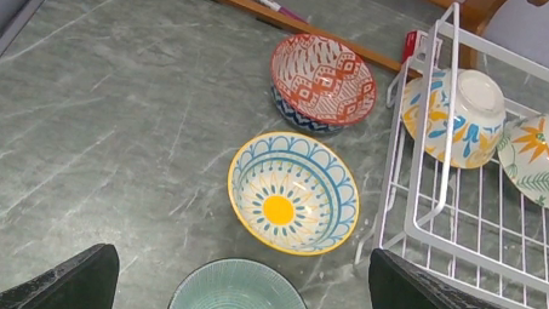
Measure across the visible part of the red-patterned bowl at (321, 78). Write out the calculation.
Physical span ≈ 11.8 cm
Edge pixels: (275, 48), (369, 111)
Span in pixels = √((369 − 275)² + (111 − 48)²) = 113 px
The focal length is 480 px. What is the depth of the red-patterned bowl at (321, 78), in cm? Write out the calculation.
Distance from the camera = focal length × physical span ÷ span in pixels = 480 × 11.8 ÷ 113 = 50.1 cm
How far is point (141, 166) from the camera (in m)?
0.45
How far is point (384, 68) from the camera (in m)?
0.59
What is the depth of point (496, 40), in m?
0.70
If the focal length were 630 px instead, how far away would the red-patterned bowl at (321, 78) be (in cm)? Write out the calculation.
Distance from the camera = focal length × physical span ÷ span in pixels = 630 × 11.8 ÷ 113 = 65.8 cm
